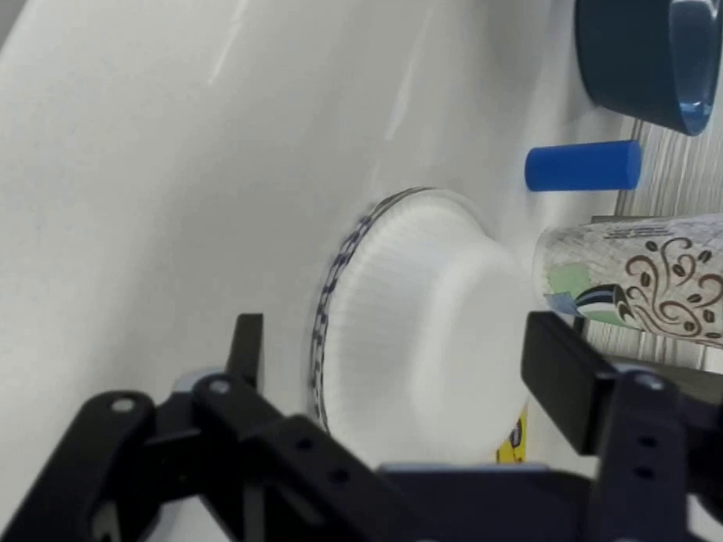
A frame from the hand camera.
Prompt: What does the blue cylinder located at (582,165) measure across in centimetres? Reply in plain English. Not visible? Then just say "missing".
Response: For the blue cylinder located at (582,165), the width is 2.9 centimeters.

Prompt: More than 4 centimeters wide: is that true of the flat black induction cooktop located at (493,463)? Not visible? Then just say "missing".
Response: missing

